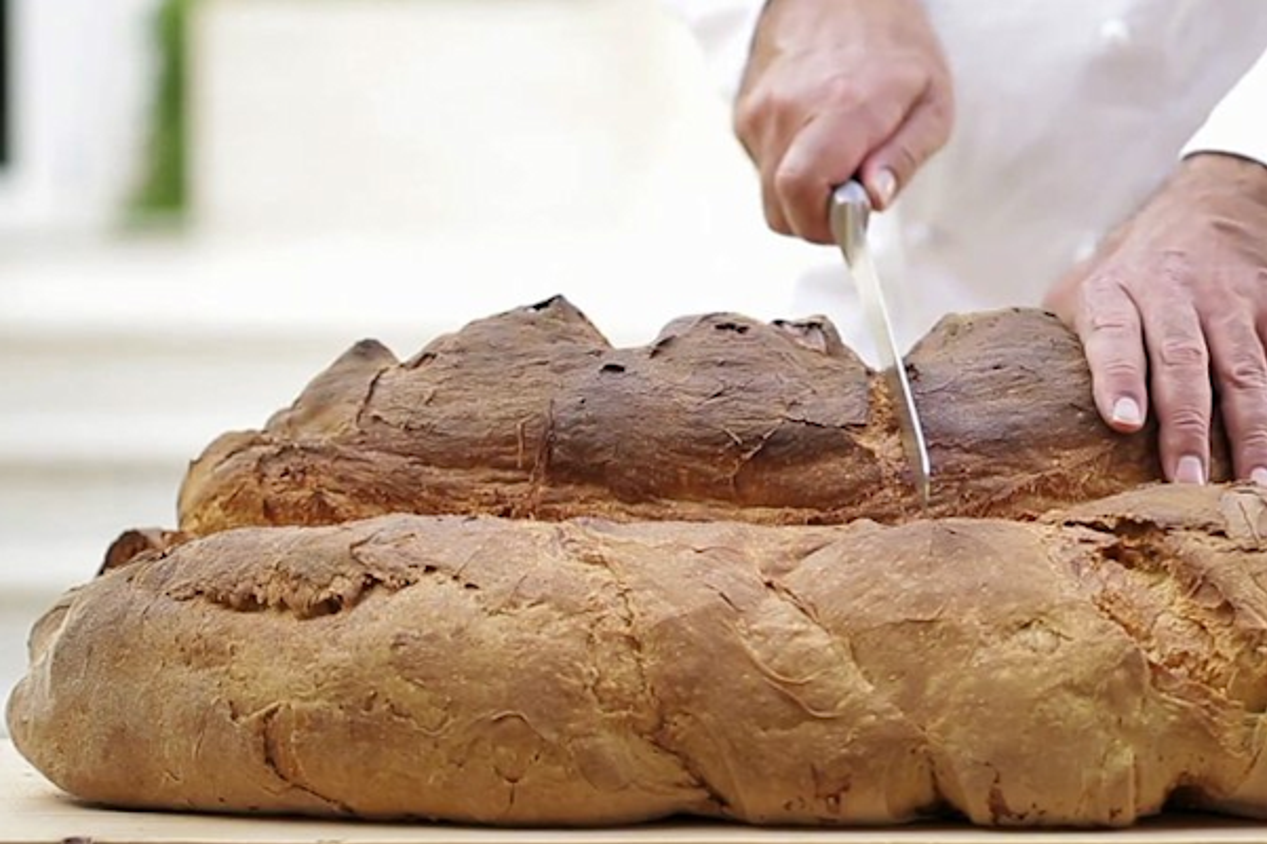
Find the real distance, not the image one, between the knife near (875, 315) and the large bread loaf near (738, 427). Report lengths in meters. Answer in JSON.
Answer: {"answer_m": 0.11}
